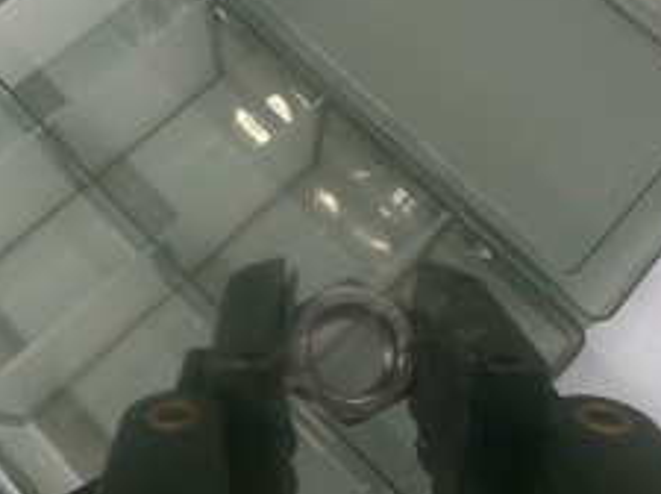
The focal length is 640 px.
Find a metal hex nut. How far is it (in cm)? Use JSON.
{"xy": [386, 383], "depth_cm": 10.1}
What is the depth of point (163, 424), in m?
0.070
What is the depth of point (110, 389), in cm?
19.9
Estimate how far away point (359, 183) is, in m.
0.218
